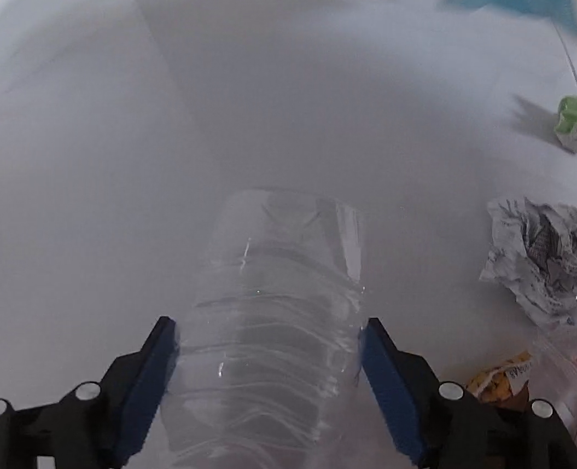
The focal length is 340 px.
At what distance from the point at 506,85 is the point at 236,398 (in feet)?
0.820

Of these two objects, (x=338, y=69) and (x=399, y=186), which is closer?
(x=399, y=186)

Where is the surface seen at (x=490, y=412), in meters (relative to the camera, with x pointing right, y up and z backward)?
(0.053, -0.045, -0.066)

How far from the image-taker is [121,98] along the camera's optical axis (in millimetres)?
189

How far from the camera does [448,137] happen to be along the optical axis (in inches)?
6.61

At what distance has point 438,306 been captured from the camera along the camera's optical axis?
13.9 centimetres

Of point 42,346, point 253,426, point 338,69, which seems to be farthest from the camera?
point 338,69

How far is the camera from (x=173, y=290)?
0.147 meters

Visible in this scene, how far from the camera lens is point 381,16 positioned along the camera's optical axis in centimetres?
20.6

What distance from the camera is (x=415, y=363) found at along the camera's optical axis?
86mm

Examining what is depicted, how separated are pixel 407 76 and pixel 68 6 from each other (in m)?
0.374

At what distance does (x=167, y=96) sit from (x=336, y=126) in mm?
105

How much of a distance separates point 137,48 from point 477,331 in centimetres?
28.3

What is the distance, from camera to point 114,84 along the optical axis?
19.6 centimetres

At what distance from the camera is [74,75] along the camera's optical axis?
8.08 inches

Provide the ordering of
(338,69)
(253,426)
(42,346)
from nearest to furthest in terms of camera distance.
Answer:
(253,426)
(42,346)
(338,69)

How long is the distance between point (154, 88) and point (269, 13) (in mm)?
103

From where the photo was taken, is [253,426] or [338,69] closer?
[253,426]

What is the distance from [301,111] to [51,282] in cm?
16.7

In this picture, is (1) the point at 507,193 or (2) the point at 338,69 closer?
(1) the point at 507,193

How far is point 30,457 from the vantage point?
0.051 m

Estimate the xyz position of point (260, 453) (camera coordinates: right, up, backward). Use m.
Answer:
(-0.010, -0.087, -0.112)

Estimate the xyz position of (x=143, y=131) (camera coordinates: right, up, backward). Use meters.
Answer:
(-0.084, 0.061, -0.178)
